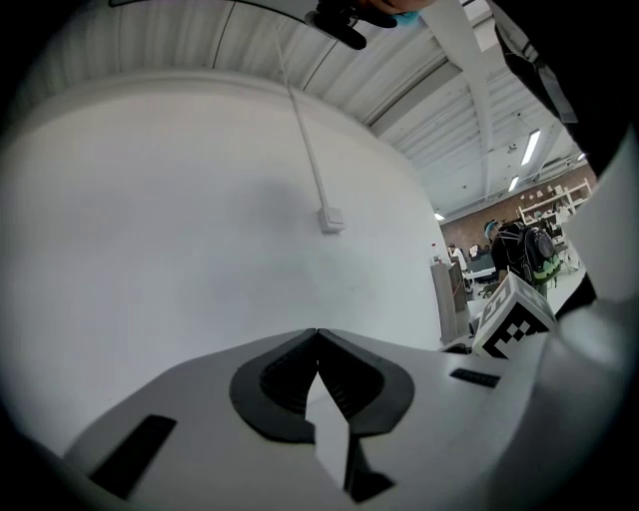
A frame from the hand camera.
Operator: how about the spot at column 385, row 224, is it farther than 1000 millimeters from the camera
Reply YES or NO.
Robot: NO
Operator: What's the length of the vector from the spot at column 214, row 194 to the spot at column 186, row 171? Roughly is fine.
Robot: 122 millimeters
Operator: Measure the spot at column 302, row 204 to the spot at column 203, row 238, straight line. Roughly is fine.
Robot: 327 millimeters
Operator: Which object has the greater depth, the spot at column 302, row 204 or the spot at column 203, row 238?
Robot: the spot at column 302, row 204
